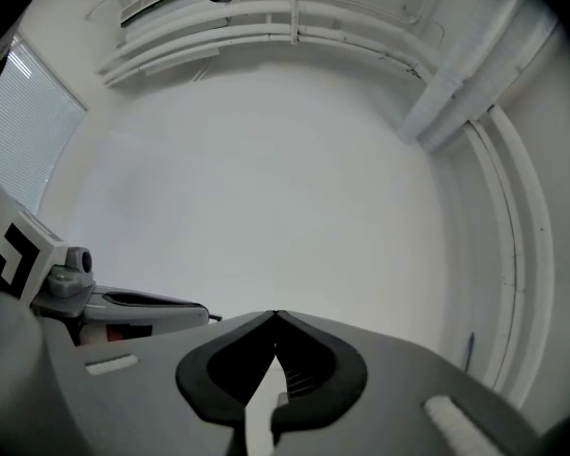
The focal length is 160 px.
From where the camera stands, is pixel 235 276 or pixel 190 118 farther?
pixel 190 118

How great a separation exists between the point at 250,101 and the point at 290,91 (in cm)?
29.1

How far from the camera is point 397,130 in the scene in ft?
2.724

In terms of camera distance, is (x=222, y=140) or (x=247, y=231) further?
(x=222, y=140)

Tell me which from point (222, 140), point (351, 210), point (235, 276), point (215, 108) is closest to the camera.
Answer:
point (235, 276)

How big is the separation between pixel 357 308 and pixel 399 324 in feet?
0.829

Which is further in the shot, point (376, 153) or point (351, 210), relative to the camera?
point (376, 153)

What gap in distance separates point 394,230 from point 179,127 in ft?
4.561

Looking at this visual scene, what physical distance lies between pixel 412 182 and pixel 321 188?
56.3cm

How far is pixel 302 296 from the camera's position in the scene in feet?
1.935

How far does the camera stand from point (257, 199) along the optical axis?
690mm

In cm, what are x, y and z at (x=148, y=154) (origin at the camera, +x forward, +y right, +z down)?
(76.3, -87.3, -49.1)

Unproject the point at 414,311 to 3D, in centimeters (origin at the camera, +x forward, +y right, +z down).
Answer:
(57.5, 62.4, 38.7)

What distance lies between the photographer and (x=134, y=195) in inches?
27.15

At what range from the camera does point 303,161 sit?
747 mm

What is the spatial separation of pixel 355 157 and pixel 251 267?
76.4 centimetres

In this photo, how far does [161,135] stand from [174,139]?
0.535 ft

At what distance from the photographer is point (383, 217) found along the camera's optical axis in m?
0.686

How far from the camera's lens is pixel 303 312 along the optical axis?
57.3 centimetres

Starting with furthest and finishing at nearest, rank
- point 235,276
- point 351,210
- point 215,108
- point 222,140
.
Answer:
point 215,108 > point 222,140 > point 351,210 > point 235,276

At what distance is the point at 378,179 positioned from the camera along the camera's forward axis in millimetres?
737

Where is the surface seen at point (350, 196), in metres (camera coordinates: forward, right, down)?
(0.706, 0.309, -0.150)

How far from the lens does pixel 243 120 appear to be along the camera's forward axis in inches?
32.24
